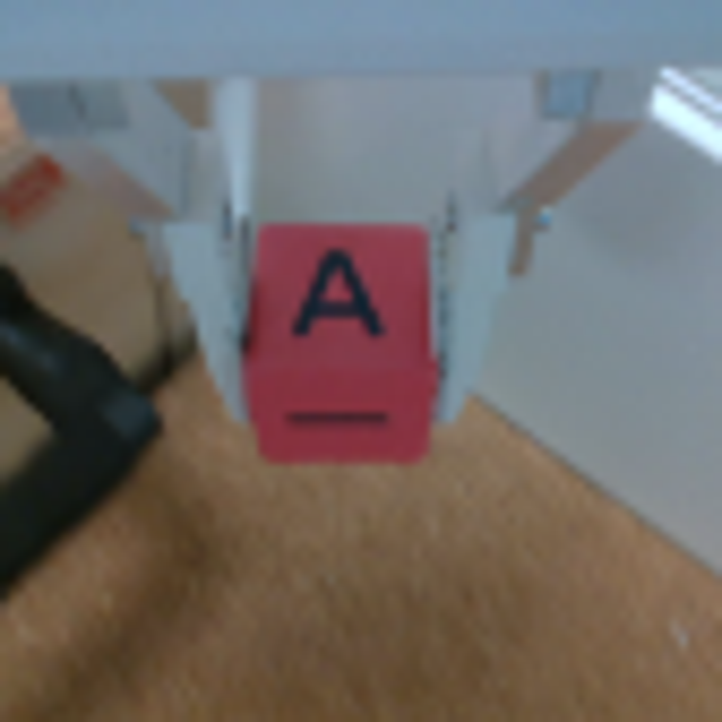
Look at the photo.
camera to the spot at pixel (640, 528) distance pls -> Looking through the camera, the spot at pixel (640, 528) is about 42.0 centimeters away.
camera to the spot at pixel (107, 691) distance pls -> Looking through the camera, the spot at pixel (107, 691) is about 37.0 centimeters away.
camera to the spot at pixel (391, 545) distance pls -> Looking through the camera, the spot at pixel (391, 545) is about 40.4 centimeters away.
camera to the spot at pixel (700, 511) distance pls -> Looking through the camera, the spot at pixel (700, 511) is about 39.5 centimeters away.
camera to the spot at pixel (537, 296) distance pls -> Looking through the camera, the spot at pixel (537, 296) is about 35.8 centimeters away.
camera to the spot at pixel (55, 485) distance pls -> Looking through the camera, the spot at pixel (55, 485) is about 28.7 centimeters away.
